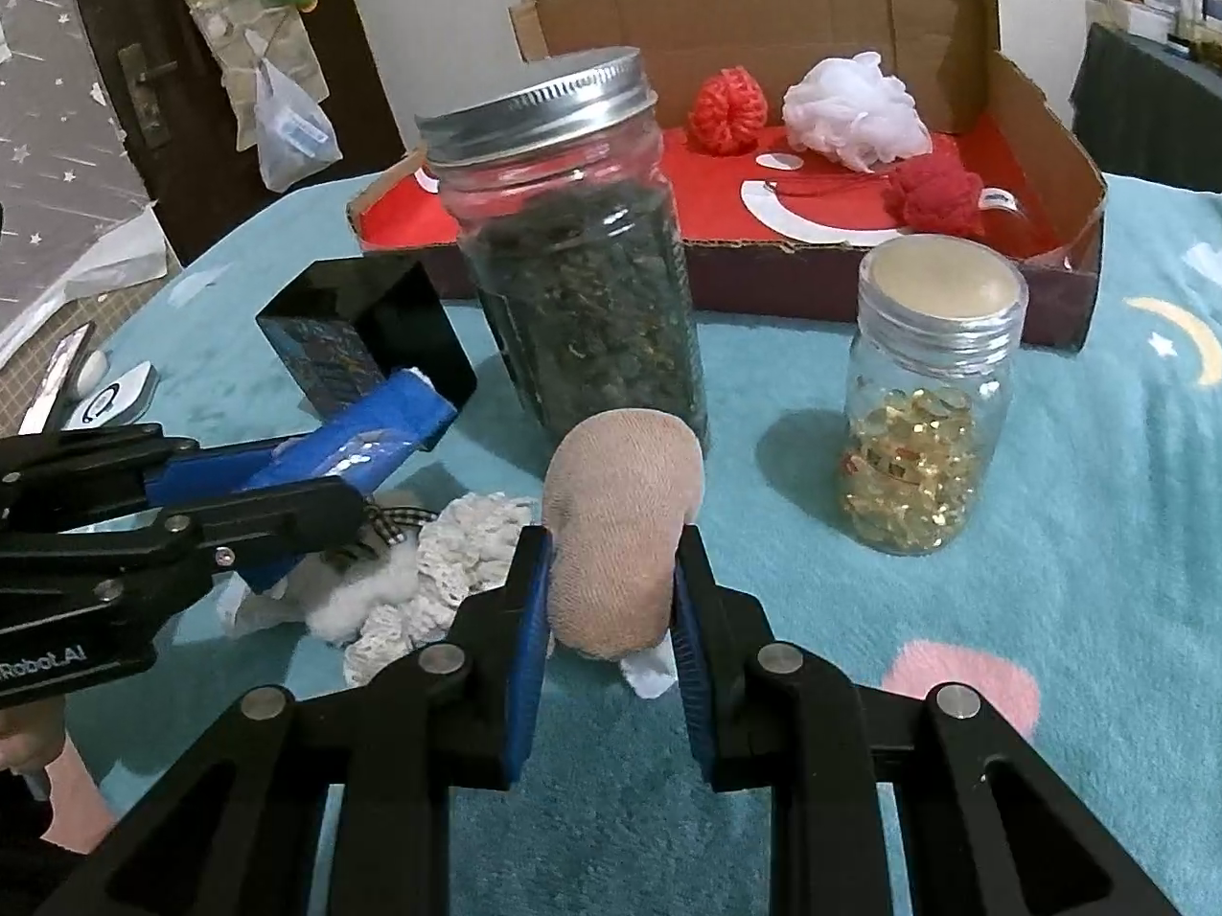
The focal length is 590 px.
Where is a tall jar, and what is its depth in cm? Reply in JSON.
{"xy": [559, 196], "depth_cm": 12.1}
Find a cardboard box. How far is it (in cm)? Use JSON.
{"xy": [772, 14], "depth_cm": 35.5}
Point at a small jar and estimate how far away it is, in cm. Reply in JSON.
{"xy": [942, 304], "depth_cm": 10.7}
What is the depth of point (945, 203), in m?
0.239
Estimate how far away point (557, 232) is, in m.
0.126
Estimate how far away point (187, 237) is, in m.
1.067
